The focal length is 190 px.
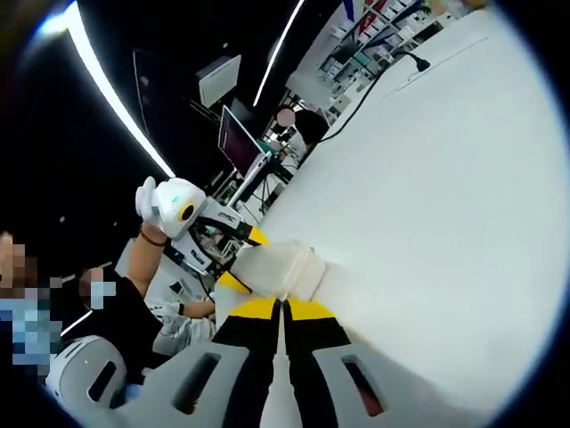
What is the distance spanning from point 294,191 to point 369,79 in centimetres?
405.9

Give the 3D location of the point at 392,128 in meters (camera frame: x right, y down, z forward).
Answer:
(0.138, -0.108, 0.190)

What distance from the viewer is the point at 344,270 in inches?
4.59

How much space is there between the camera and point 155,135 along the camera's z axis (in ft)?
8.348

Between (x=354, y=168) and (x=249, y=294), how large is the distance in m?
0.213

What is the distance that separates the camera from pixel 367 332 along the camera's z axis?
6.9 cm

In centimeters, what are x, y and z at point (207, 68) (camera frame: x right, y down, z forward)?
(-118.5, -232.7, 213.7)

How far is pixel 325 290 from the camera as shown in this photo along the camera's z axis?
11.8 centimetres

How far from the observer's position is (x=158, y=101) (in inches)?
77.46

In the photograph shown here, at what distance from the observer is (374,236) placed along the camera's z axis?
0.369ft

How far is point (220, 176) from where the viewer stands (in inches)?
209.40

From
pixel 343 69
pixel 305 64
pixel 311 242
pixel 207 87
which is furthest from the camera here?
pixel 305 64

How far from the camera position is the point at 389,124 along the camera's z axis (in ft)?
0.678

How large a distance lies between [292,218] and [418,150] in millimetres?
213

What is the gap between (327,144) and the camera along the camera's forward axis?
1.644 feet

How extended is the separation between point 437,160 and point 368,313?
11.1cm

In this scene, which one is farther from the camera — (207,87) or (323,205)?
(207,87)

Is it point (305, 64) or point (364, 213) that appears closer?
point (364, 213)

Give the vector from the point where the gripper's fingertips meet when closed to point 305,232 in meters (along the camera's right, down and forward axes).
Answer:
(0.016, -0.035, 0.089)

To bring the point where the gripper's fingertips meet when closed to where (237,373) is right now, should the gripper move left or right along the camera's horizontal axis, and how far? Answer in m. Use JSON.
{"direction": "left", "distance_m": 0.027}

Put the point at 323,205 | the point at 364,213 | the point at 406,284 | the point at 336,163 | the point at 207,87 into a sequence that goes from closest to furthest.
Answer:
the point at 406,284 < the point at 364,213 < the point at 323,205 < the point at 336,163 < the point at 207,87

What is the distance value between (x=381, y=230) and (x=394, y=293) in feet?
0.159

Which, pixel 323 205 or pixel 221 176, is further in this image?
pixel 221 176

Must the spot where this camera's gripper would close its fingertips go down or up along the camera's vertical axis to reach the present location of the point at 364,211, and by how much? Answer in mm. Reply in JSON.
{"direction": "up", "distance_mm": 58}

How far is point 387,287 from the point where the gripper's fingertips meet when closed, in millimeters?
67

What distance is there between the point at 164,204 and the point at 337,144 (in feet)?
1.177

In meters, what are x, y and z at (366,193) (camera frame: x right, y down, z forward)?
(0.075, -0.019, 0.156)
